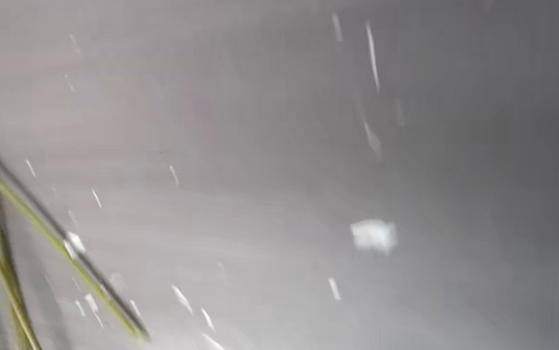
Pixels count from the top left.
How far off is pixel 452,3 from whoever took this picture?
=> 18.2 cm
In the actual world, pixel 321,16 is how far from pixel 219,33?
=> 4.0 cm
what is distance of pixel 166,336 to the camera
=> 21.3 cm
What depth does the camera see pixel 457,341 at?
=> 18.1 cm
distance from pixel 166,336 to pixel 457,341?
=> 10.7 cm
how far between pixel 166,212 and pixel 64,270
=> 6.9 cm
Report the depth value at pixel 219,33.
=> 20.6 cm
